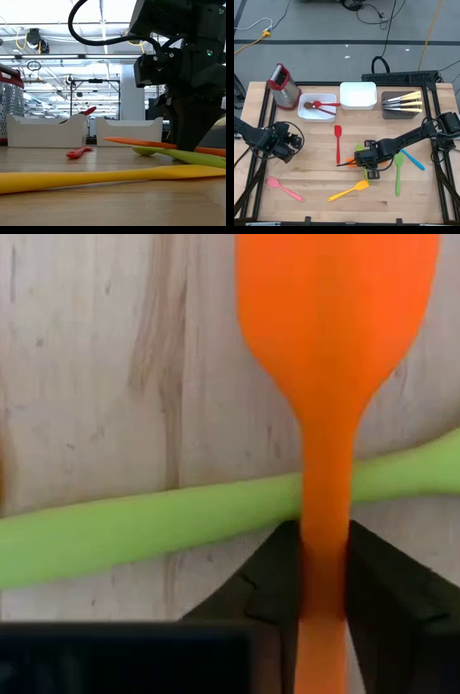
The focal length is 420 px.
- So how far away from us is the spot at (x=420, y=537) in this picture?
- about 9.6 cm
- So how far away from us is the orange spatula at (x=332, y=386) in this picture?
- about 8.1 cm
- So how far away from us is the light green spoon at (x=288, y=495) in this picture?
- about 8.9 cm
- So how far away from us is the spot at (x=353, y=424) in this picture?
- about 8.3 cm
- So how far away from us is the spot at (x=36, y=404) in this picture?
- about 9.9 cm
